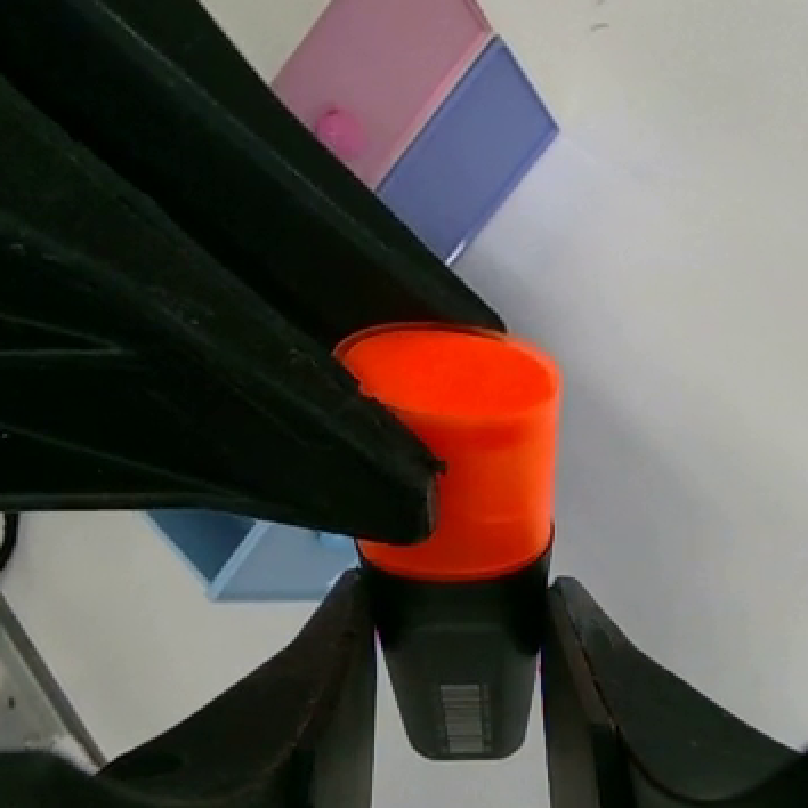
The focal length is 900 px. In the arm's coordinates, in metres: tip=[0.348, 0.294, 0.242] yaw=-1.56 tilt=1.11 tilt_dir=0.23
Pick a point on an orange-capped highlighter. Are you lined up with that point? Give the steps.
Orange-capped highlighter: at (455, 594)
Going straight down, the gripper lands at: (463, 593)
Error right in the image ~ 0.008 m
Error up in the image ~ -0.001 m
Image right, in the arm's axes = (cos(yaw), sin(yaw)) = (cos(-1.56), sin(-1.56)) = (0.011, -1.000)
Image up, in the arm's axes = (-sin(yaw), cos(yaw)) = (1.000, 0.011)
Move = error right * image right + error up * image up = 0.008 * (0.011, -1.000) + (-0.001) * (1.000, 0.011) = (-0.001, -0.008) m
Target = tip + move = (0.348, 0.294) + (-0.001, -0.008) = (0.347, 0.286) m
Distance to move = sqrt((-0.001)**2 + (-0.008)**2) = 0.008 m
Lined up (within 0.02 m)? 0.008 < 0.02, so yes
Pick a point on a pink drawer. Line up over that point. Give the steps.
Pink drawer: at (389, 46)
Going straight down, the gripper lands at: (463, 593)
Error right in the image ~ -0.086 m
Error up in the image ~ 0.215 m
Image right, in the arm's axes = (cos(yaw), sin(yaw)) = (cos(-1.56), sin(-1.56)) = (0.011, -1.000)
Image up, in the arm's axes = (-sin(yaw), cos(yaw)) = (1.000, 0.011)
Move = error right * image right + error up * image up = -0.086 * (0.011, -1.000) + 0.215 * (1.000, 0.011) = (0.214, 0.088) m
Target = tip + move = (0.348, 0.294) + (0.214, 0.088) = (0.562, 0.382) m
Distance to move = sqrt(0.214**2 + 0.088**2) = 0.231 m
Lined up before the move (within 0.02 m)? 0.231 >= 0.02, so no
